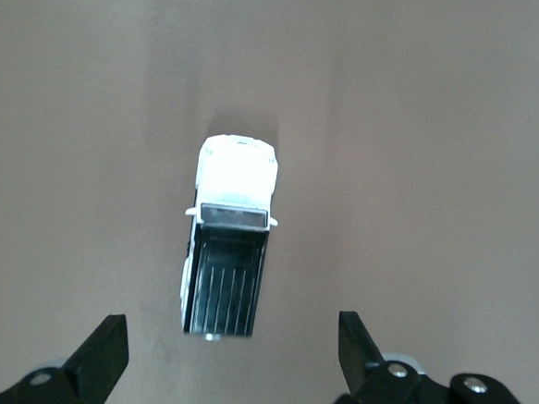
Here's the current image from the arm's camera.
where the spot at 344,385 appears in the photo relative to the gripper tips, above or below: Below.
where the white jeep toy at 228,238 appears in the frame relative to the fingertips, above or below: Above.
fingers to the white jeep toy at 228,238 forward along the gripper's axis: 4.9 centimetres.
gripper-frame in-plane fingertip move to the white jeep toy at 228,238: Left: 0.6 centimetres and up: 2.7 centimetres.
